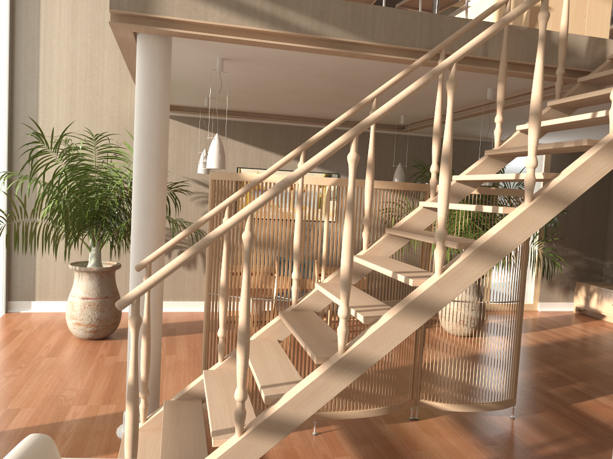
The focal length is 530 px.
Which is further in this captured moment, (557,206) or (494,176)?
(494,176)

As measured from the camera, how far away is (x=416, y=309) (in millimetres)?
2276

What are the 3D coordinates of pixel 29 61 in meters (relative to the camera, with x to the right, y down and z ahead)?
(-3.09, -1.88, 5.92)

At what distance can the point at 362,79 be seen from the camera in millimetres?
4281

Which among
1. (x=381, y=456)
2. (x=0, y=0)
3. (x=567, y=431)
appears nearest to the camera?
(x=381, y=456)

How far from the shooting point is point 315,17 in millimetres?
3145

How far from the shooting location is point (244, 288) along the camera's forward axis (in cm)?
211

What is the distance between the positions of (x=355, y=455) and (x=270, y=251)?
132 centimetres

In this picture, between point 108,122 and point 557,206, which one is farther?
point 108,122

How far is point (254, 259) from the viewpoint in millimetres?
3307

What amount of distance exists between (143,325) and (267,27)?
72.4 inches

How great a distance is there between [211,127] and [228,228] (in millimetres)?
4618

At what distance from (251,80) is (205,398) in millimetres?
2739

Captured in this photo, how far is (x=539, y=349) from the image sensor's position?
5.68 m

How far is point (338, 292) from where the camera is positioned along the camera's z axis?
2.86 metres

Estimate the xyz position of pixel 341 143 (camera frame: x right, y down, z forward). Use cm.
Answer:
(14, -35, 215)

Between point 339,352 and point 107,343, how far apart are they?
3.54 meters

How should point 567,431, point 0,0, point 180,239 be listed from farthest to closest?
point 0,0
point 567,431
point 180,239

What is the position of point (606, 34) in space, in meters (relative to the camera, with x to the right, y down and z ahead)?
(2.71, -1.76, 4.80)

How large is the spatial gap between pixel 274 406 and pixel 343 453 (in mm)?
1195

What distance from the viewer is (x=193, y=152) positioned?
6414mm

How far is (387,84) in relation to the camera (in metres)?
3.15

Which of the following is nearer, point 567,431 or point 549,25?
point 567,431
